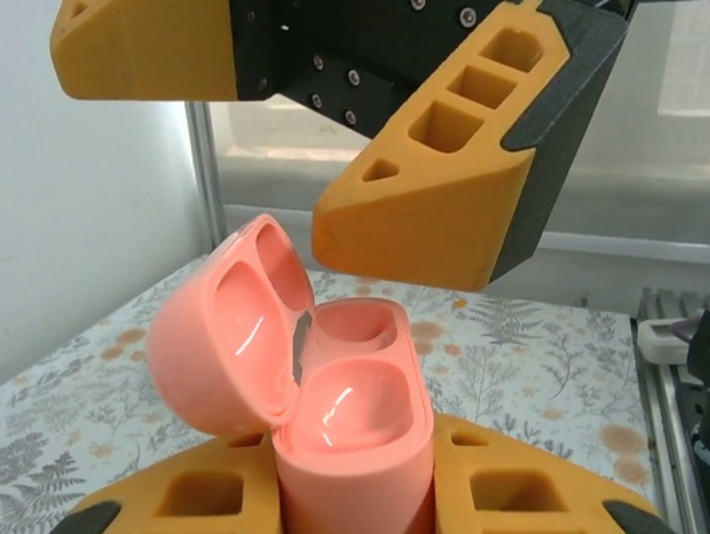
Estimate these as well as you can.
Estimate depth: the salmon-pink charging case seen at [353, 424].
Approx. 0.076 meters
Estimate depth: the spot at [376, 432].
Approx. 0.075 meters
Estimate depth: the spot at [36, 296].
Approx. 0.705 meters
